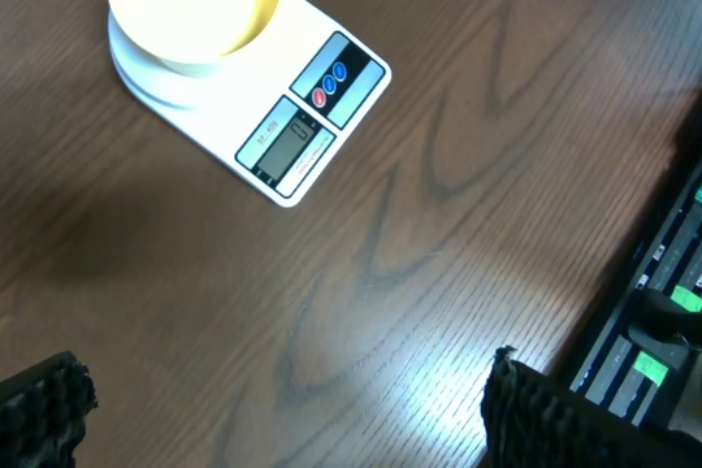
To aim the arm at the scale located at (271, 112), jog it 1.7 centimetres to the left and 1.0 centimetres up.
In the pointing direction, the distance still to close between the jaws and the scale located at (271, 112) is 28.0 centimetres.
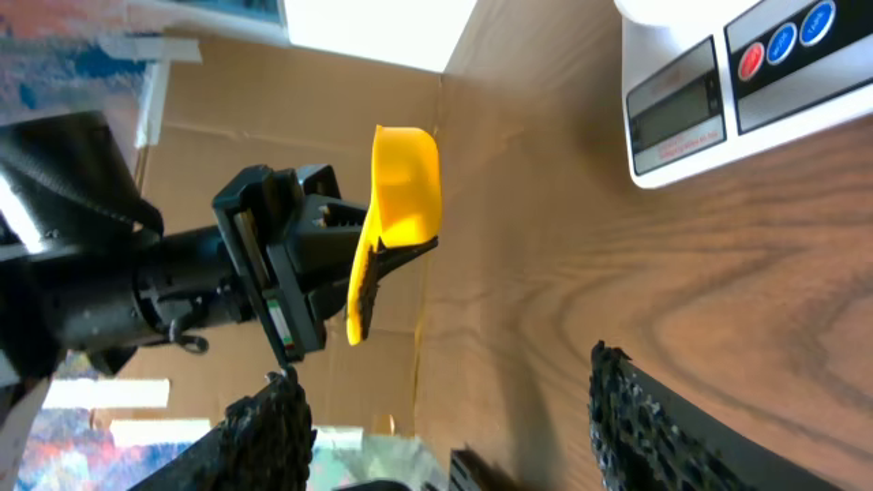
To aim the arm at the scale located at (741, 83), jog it 14.2 centimetres to the right and 5.4 centimetres up.
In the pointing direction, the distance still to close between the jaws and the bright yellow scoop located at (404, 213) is 13.0 centimetres.
